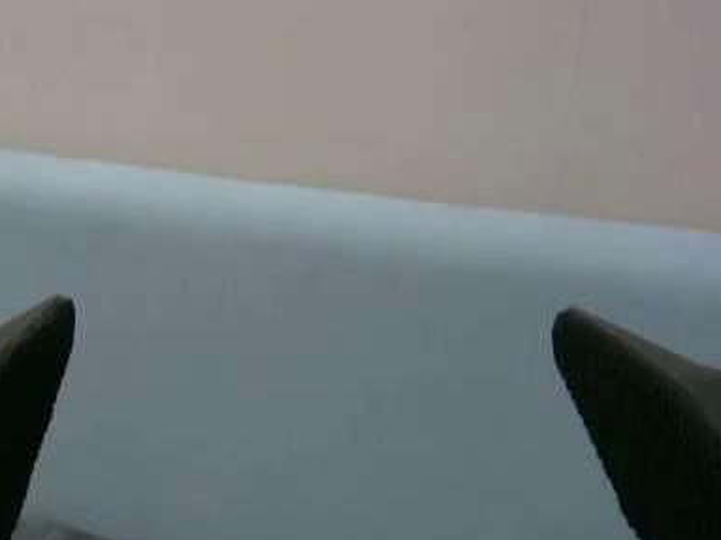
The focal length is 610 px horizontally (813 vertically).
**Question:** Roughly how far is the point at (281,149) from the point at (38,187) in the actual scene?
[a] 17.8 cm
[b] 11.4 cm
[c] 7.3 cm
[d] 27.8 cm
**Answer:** a

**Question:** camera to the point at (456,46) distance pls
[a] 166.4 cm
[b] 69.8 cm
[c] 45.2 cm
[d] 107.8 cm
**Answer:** c

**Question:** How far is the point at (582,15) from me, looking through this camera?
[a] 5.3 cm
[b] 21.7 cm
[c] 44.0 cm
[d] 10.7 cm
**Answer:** c

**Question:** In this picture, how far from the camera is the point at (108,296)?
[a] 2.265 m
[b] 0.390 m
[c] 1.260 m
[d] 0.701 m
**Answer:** b

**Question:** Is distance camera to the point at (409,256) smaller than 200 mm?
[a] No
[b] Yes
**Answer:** a

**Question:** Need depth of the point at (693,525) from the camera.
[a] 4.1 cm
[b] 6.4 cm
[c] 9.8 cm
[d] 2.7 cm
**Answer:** c

